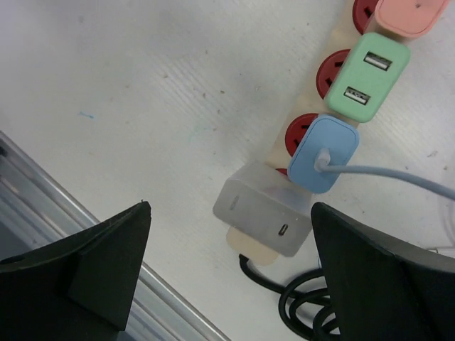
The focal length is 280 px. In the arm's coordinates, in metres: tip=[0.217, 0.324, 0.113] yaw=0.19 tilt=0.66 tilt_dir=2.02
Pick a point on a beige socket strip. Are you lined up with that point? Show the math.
Beige socket strip: at (345, 35)
Where the gripper would land if lowered vertically: (234, 201)
Error right in the image ~ 0.060 m
Error up in the image ~ 0.097 m
Image right, in the arm's axes = (cos(yaw), sin(yaw)) = (cos(0.19), sin(0.19)) = (0.982, 0.189)
Image up, in the arm's axes = (-sin(yaw), cos(yaw)) = (-0.189, 0.982)
Move = error right * image right + error up * image up = 0.060 * (0.982, 0.189) + 0.097 * (-0.189, 0.982) = (0.041, 0.107) m
Goal = tip + move = (0.217, 0.324) + (0.041, 0.107) = (0.258, 0.431) m
Length of the move = sqrt(0.041**2 + 0.107**2) = 0.115 m
Lined up (within 0.02 m)? 0.115 >= 0.02, so no
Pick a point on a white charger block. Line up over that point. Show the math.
White charger block: at (266, 206)
Where the gripper would land if lowered vertically: (234, 201)
Error right in the image ~ 0.018 m
Error up in the image ~ -0.001 m
Image right, in the arm's axes = (cos(yaw), sin(yaw)) = (cos(0.19), sin(0.19)) = (0.982, 0.189)
Image up, in the arm's axes = (-sin(yaw), cos(yaw)) = (-0.189, 0.982)
Move = error right * image right + error up * image up = 0.018 * (0.982, 0.189) + (-0.001) * (-0.189, 0.982) = (0.018, 0.002) m
Goal = tip + move = (0.217, 0.324) + (0.018, 0.002) = (0.235, 0.326) m
Length of the move = sqrt(0.018**2 + 0.002**2) = 0.018 m
Lined up to begin with (within 0.02 m)? 0.018 < 0.02, so yes
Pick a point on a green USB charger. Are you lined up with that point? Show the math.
Green USB charger: at (373, 65)
Where the gripper would land if lowered vertically: (234, 201)
Error right in the image ~ 0.068 m
Error up in the image ~ 0.072 m
Image right, in the arm's axes = (cos(yaw), sin(yaw)) = (cos(0.19), sin(0.19)) = (0.982, 0.189)
Image up, in the arm's axes = (-sin(yaw), cos(yaw)) = (-0.189, 0.982)
Move = error right * image right + error up * image up = 0.068 * (0.982, 0.189) + 0.072 * (-0.189, 0.982) = (0.053, 0.084) m
Goal = tip + move = (0.217, 0.324) + (0.053, 0.084) = (0.270, 0.408) m
Length of the move = sqrt(0.053**2 + 0.084**2) = 0.099 m
Lined up (within 0.02 m)? 0.099 >= 0.02, so no
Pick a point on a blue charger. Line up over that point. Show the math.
Blue charger: at (329, 133)
Where the gripper would land if lowered vertically: (234, 201)
Error right in the image ~ 0.050 m
Error up in the image ~ 0.038 m
Image right, in the arm's axes = (cos(yaw), sin(yaw)) = (cos(0.19), sin(0.19)) = (0.982, 0.189)
Image up, in the arm's axes = (-sin(yaw), cos(yaw)) = (-0.189, 0.982)
Move = error right * image right + error up * image up = 0.050 * (0.982, 0.189) + 0.038 * (-0.189, 0.982) = (0.042, 0.047) m
Goal = tip + move = (0.217, 0.324) + (0.042, 0.047) = (0.259, 0.371) m
Length of the move = sqrt(0.042**2 + 0.047**2) = 0.063 m
Lined up to begin with (within 0.02 m)? 0.063 >= 0.02, so no
